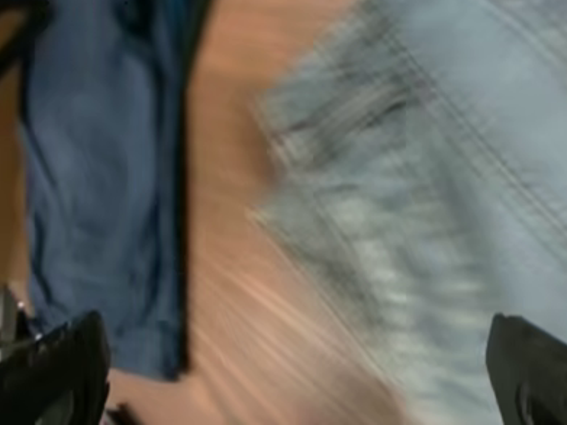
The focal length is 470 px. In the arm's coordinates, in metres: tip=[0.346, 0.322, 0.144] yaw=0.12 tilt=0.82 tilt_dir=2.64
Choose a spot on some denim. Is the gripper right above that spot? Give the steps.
Denim: pixel (521, 121)
Going straight down, the gripper lands at: (534, 245)
Gap right in the picture ≈ -0.005 m
Gap up in the picture ≈ 0.056 m
Picture right, in the arm's axes = (cos(yaw), sin(yaw)) = (cos(0.12), sin(0.12)) = (0.993, 0.120)
Picture up, in the arm's axes = (-sin(yaw), cos(yaw)) = (-0.120, 0.993)
Move = gap right × picture right + gap up × picture up = -0.005 × (0.993, 0.120) + 0.056 × (-0.120, 0.993) = (-0.012, 0.055) m
Goal = tip + move = (0.346, 0.322) + (-0.012, 0.055) = (0.334, 0.377) m
Length of the move = √((-0.012)² + 0.055²) = 0.056 m
Lined up (within 0.02 m)? 0.056 ≥ 0.02, so no
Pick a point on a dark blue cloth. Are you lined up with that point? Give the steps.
Dark blue cloth: pixel (105, 76)
Going straight down, the gripper lands at: (534, 245)
Gap right in the picture ≈ -0.347 m
Gap up in the picture ≈ 0.114 m
Picture right, in the arm's axes = (cos(yaw), sin(yaw)) = (cos(0.12), sin(0.12)) = (0.993, 0.120)
Picture up, in the arm's axes = (-sin(yaw), cos(yaw)) = (-0.120, 0.993)
Move = gap right × picture right + gap up × picture up = -0.347 × (0.993, 0.120) + 0.114 × (-0.120, 0.993) = (-0.358, 0.072) m
Goal = tip + move = (0.346, 0.322) + (-0.358, 0.072) = (-0.012, 0.394) m
Length of the move = √((-0.358)² + 0.072²) = 0.365 m
Lined up (within 0.02 m)? 0.365 ≥ 0.02, so no
